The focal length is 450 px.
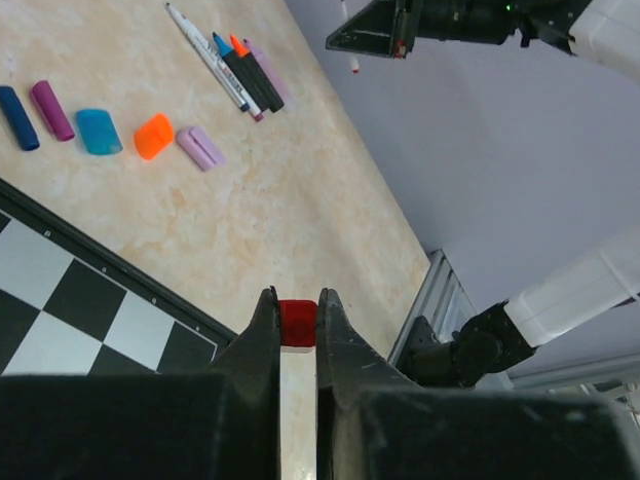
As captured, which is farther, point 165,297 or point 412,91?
point 412,91

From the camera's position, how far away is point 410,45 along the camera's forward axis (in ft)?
1.67

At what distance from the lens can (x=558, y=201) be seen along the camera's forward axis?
2.359ft

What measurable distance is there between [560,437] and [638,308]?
2.805 feet

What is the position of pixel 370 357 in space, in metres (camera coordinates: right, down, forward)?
(0.010, 0.024, 0.090)

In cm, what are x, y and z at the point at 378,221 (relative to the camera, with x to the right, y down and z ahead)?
(8.6, -2.8, 66.6)

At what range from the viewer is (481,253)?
798 mm

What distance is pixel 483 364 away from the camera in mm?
479

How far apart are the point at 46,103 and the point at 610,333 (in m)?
0.85

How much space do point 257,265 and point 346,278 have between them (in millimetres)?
151

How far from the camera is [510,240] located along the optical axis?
2.529 ft

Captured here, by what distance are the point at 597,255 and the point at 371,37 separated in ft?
1.11

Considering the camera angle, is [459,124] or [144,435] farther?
[459,124]

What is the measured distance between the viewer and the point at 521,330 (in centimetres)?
47.1

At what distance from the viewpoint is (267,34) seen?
60.8cm

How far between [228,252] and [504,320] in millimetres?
302

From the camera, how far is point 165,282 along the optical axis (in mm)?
327

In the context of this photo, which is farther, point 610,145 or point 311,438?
point 610,145

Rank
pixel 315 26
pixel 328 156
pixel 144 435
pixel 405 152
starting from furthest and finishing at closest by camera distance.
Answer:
pixel 405 152, pixel 315 26, pixel 328 156, pixel 144 435

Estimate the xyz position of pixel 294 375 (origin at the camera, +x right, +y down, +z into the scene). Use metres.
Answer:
(-0.024, 0.123, 0.400)

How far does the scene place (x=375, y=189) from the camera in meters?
0.70

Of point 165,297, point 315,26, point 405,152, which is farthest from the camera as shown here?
point 405,152

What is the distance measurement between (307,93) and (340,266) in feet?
0.87
